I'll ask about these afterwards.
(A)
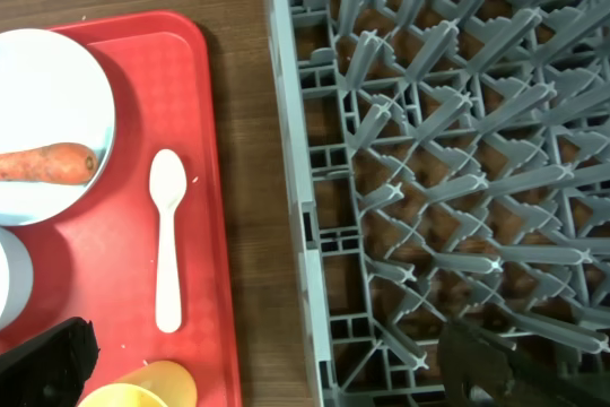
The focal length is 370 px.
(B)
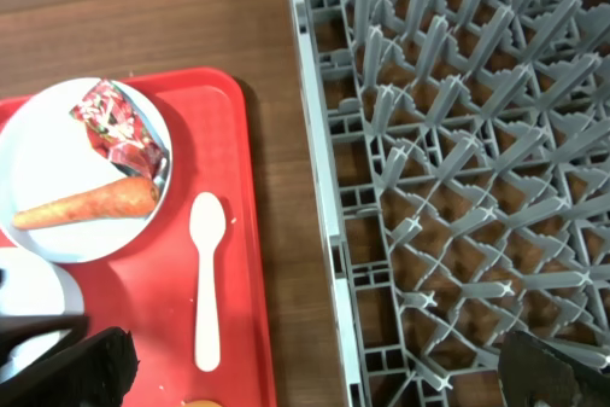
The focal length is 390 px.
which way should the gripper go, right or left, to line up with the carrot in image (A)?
left
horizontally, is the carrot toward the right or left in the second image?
left
